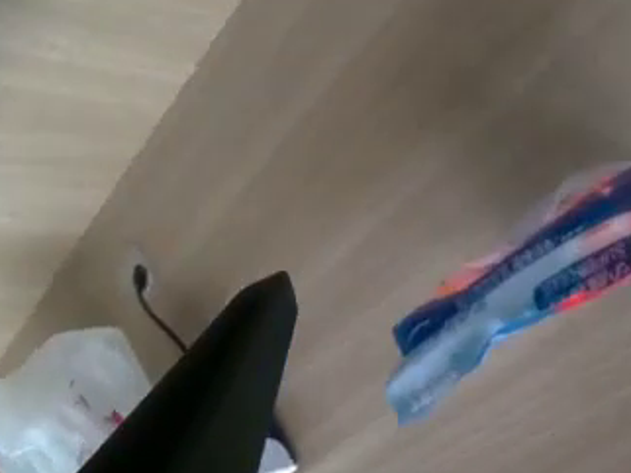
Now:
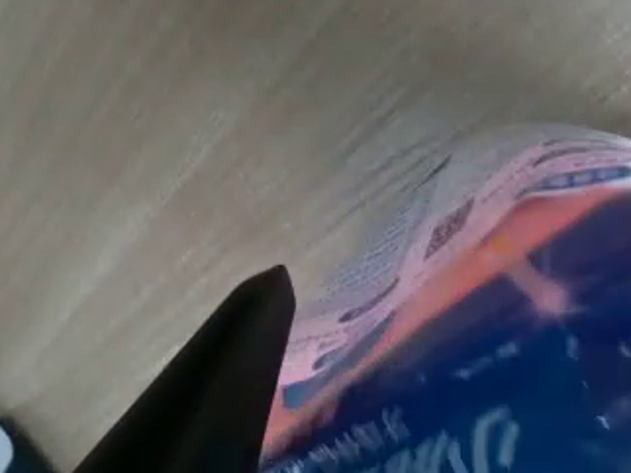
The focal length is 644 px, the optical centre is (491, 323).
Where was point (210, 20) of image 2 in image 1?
[433, 113]
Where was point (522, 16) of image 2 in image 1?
[603, 111]
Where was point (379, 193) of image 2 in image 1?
[517, 204]
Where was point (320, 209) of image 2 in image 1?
[482, 214]
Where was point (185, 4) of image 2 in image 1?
[420, 105]
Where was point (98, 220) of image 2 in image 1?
[342, 226]
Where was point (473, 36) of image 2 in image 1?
[577, 121]
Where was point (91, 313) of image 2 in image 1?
[324, 285]
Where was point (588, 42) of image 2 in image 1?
out of view
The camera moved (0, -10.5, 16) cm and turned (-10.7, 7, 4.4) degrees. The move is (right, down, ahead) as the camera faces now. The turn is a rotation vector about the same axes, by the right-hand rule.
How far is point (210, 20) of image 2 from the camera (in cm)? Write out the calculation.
Same point in image 1: (433, 113)
Lens distortion: small
Without the rotation = (433, 113) rotated by (10.7, -7, -4.4) degrees = (321, -28)
Disparity in x = 321 - 210 = 111 px
Pixels from centre = 321 - 491 = -170 px
Depth = (focal length * move right - pixels from centre * move ahead) / disparity = (644 * 0 - (-170) * 16) / 111 = (0 - (-2720)) / 111 = 2720 / 111 = 24.5 cm
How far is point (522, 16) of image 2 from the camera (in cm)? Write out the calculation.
Same point in image 1: (603, 111)
Lens distortion: small
Without the rotation = (603, 111) rotated by (10.7, -7, -4.4) degrees = (507, -35)
Disparity in y = -35 - 16 = -51 px
Pixels from centre = -35 - 323 = -358 px
Depth = (focal length * move down - pixels from centre * move ahead) / disparity = (644 * (-10.5) - (-358) * 16) / (-51) = (-6762 - (-5728)) / (-51) = -1034 / (-51) = 20.3 cm
